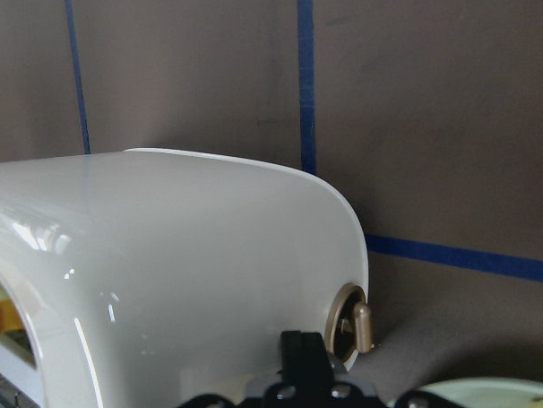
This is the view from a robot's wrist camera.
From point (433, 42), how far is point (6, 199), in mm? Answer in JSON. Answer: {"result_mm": 191}
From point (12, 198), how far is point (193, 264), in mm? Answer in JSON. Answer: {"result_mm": 69}
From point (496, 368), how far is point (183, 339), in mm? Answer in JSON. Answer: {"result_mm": 165}
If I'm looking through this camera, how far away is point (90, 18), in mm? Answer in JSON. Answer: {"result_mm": 351}
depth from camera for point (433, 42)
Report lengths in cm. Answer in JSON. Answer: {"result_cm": 19.6}
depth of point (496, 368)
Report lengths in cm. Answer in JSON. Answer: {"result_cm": 20.8}
